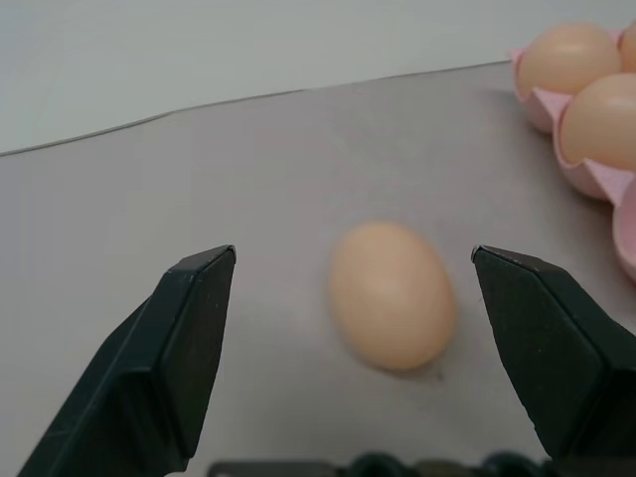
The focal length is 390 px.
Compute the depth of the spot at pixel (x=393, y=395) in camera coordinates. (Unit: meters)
0.123 metres

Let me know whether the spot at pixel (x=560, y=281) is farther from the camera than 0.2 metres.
No

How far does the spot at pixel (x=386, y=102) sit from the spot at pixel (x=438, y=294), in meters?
0.137 metres

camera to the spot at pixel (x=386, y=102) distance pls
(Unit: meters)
0.216 metres

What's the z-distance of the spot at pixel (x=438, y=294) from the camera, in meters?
0.115 metres

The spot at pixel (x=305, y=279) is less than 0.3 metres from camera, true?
Yes

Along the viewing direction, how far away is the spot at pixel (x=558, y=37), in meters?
0.166 metres

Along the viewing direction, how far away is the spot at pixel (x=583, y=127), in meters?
0.145 metres

